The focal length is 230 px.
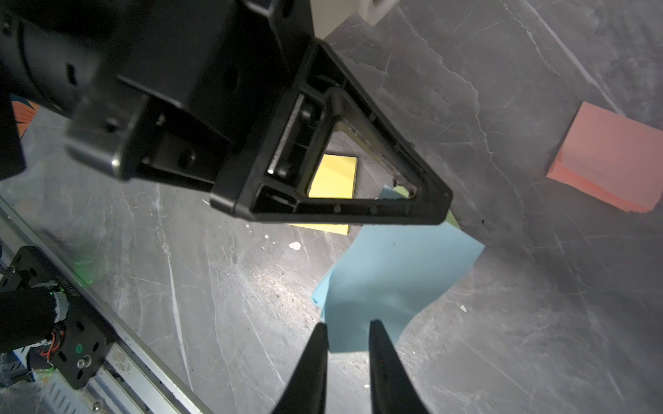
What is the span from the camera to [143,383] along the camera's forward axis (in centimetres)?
27.2

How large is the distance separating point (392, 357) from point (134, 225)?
36.9 centimetres

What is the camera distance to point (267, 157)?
0.077m

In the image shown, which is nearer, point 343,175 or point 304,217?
point 304,217

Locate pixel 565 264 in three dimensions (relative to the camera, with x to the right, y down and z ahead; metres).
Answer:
(0.196, 0.052, 0.204)

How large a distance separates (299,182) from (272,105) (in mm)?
26

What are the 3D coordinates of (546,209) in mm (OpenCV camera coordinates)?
(187, 7, 212)

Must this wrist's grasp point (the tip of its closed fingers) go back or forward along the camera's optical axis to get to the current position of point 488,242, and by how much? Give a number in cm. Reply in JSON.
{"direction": "forward", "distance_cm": 12.3}

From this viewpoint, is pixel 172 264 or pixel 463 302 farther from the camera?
pixel 172 264

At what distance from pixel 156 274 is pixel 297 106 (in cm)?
31.9

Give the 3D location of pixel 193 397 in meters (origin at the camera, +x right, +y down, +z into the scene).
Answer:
(-0.166, 0.203, 0.258)

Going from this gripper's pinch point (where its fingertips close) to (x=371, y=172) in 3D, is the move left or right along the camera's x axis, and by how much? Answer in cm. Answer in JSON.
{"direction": "right", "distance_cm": 3.1}

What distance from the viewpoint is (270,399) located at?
0.788ft

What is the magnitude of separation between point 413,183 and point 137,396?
1.272 feet

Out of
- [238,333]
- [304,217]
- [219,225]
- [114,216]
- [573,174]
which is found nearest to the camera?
[304,217]

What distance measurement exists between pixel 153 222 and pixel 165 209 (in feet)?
0.072

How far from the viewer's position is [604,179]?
7.75 inches

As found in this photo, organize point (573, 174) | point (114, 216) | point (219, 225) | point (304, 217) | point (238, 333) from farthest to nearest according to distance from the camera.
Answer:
point (114, 216)
point (219, 225)
point (238, 333)
point (573, 174)
point (304, 217)

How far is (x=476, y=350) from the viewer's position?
0.209 meters

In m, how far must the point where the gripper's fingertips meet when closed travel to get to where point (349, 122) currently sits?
0.082

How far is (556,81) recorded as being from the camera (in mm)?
224

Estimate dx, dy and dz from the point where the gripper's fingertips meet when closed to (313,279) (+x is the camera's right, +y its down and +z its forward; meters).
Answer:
(-0.031, 0.027, 0.152)

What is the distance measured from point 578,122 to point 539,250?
0.115 m

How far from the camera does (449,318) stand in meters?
0.217

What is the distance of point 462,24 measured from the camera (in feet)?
0.818

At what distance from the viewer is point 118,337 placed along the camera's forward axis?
0.940 ft
